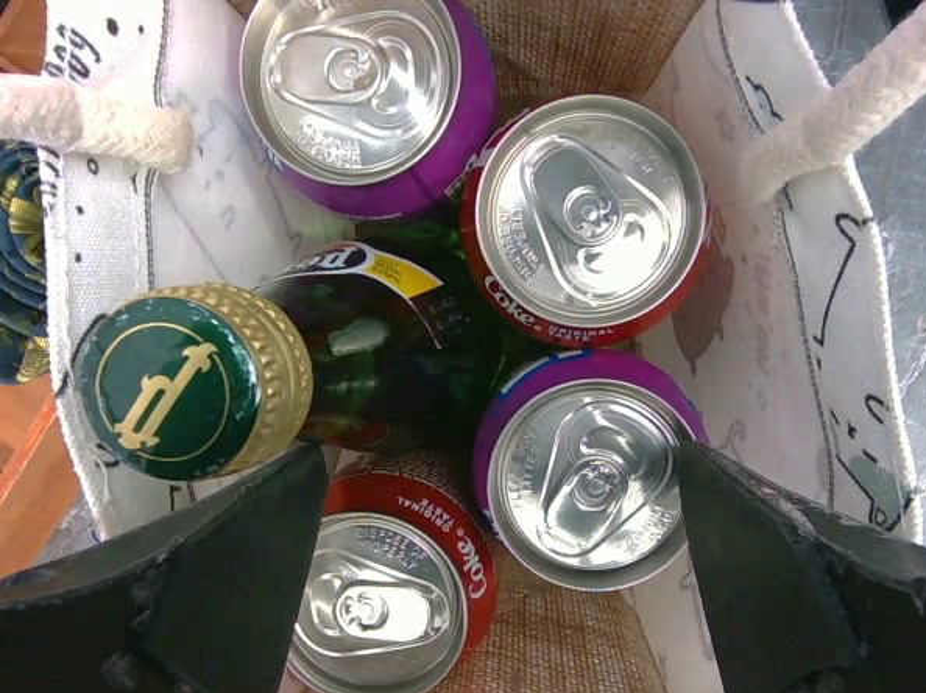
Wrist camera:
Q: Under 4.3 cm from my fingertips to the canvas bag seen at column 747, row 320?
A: No.
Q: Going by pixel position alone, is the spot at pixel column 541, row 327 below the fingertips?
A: No.
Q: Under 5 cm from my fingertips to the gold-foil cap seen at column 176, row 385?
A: No.
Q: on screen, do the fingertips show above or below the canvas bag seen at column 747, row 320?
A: Below.
